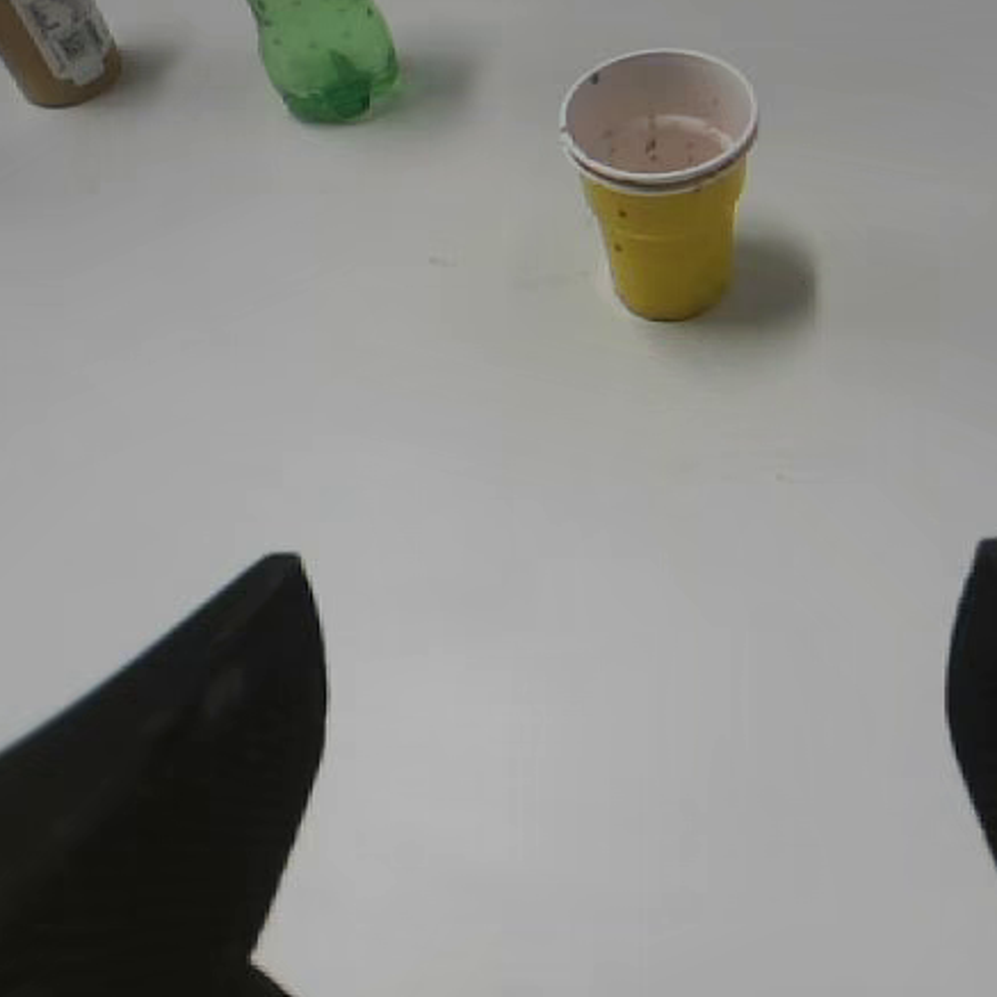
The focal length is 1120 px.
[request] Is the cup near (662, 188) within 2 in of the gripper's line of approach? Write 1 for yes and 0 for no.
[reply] 1
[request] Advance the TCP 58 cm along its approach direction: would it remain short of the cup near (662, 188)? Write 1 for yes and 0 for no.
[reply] 0
